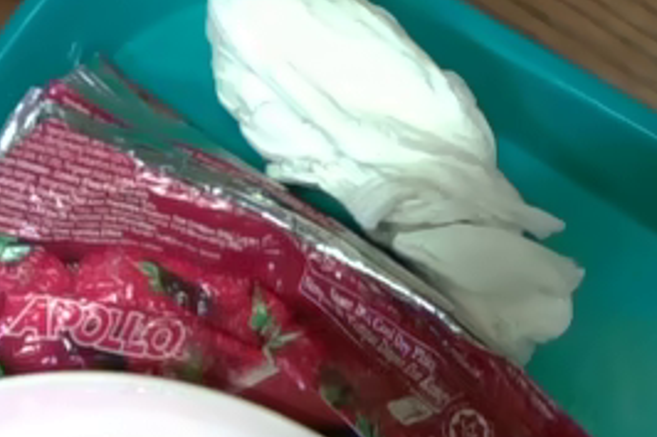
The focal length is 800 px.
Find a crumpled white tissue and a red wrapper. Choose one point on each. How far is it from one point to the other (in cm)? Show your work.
Crumpled white tissue: pixel (366, 109), depth ≈ 14.1 cm
Red wrapper: pixel (196, 319), depth ≈ 14.5 cm
Gap across the image ≈ 4.9 cm
Depth gap = 14.5 - 14.1 = 0.4 cm
Distance = √(gap across the image² + depth gap²) = √(4.9² + 0.4²) = 4.9 cm
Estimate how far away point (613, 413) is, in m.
0.155
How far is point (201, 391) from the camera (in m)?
0.136
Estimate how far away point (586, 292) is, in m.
0.159
